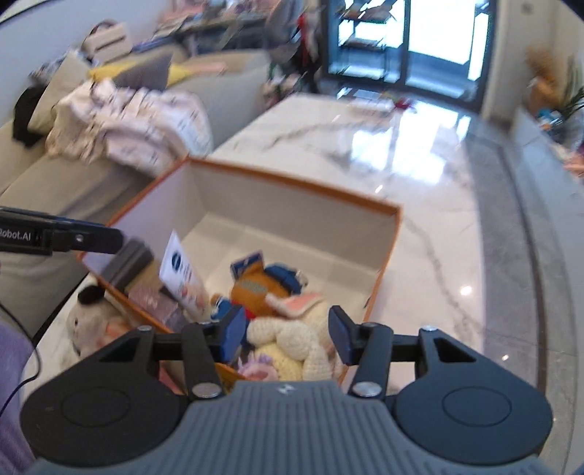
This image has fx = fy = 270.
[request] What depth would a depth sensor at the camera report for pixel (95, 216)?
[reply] 27.8 inches
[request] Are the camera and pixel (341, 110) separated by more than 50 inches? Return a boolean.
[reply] false
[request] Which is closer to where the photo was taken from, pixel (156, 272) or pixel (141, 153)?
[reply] pixel (156, 272)
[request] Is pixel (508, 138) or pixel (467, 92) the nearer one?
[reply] pixel (508, 138)
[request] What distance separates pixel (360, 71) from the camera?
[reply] 82.3 inches
